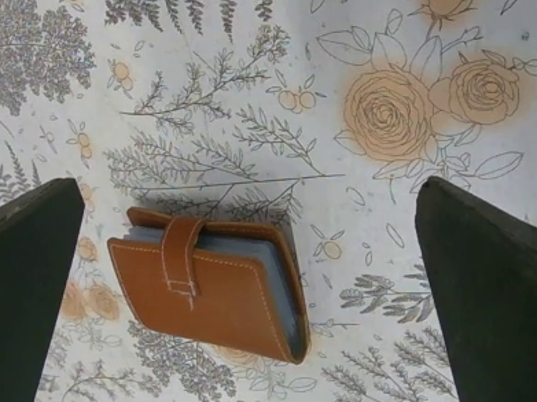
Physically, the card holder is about 11 cm in length.
